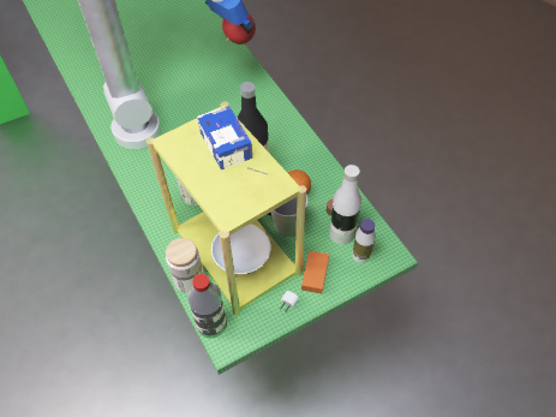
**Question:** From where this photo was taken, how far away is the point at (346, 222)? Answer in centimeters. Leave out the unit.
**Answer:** 125

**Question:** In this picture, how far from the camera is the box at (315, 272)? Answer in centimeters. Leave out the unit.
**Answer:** 125

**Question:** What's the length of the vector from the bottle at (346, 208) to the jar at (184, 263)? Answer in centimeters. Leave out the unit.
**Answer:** 35

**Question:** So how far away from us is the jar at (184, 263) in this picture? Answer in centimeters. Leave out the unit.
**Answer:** 115

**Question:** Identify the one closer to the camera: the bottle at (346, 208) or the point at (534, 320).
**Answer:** bottle at (346, 208)

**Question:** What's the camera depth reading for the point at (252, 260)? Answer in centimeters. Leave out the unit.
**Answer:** 128

